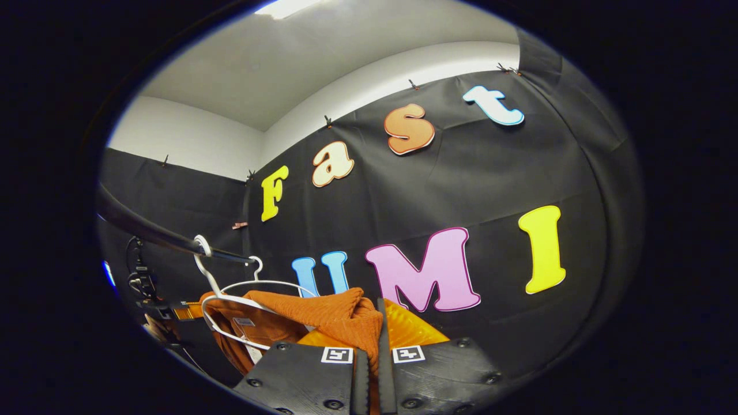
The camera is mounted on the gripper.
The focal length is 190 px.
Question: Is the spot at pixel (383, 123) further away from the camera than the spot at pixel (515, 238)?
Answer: yes

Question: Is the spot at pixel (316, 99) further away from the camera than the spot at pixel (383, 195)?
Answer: yes

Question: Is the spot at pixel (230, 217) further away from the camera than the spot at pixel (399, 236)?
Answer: yes

